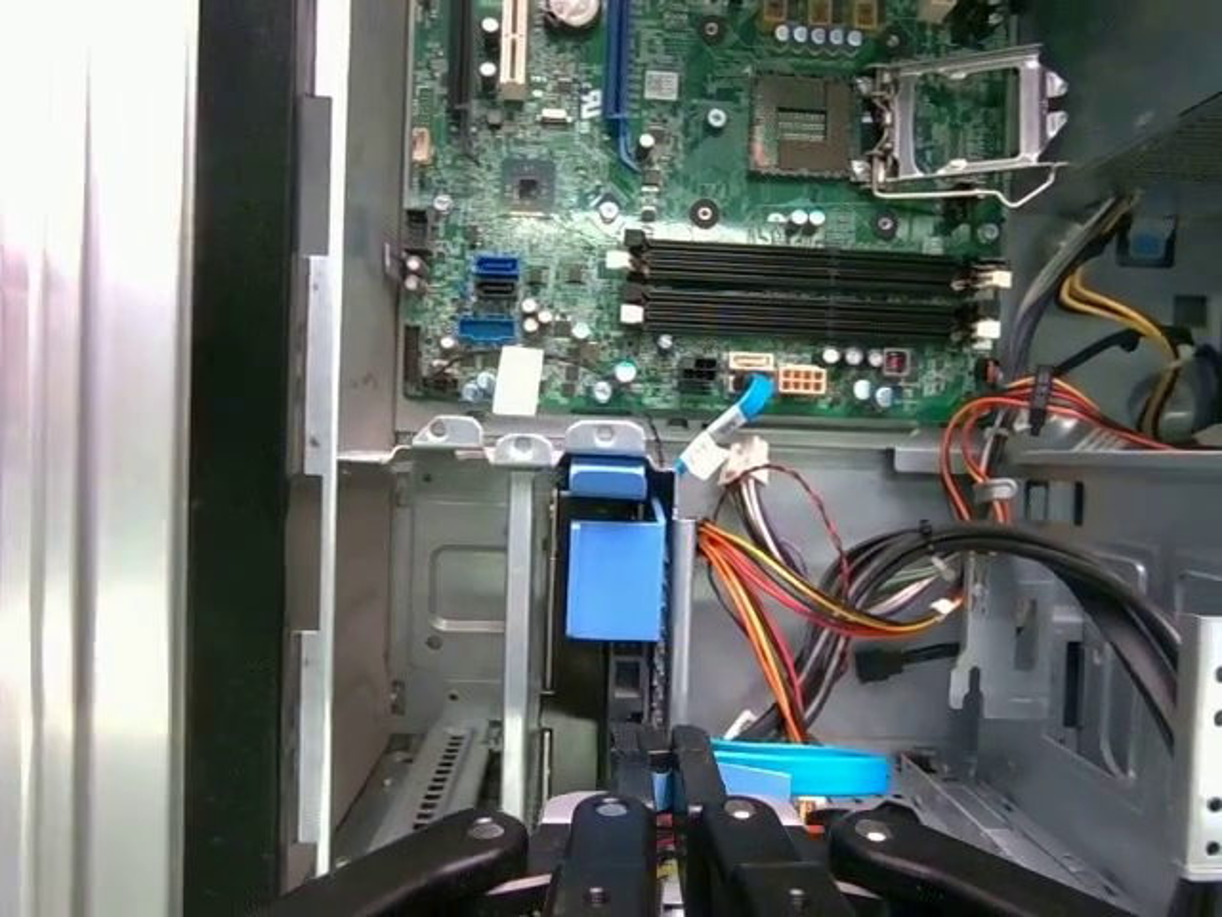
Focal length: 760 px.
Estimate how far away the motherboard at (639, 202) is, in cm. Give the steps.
Actual span ~ 24.3 cm
Endpoints: (408, 195), (1003, 213)
Span in the image = sqrt((1003 - 408)**2 + (213 - 195)**2) = 595 px
Depth = focal length * actual span / span in the image = 760 * 24.3 / 595 = 31.0 cm
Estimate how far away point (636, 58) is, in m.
0.30
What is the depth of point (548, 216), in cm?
30.1
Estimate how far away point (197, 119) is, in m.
0.14
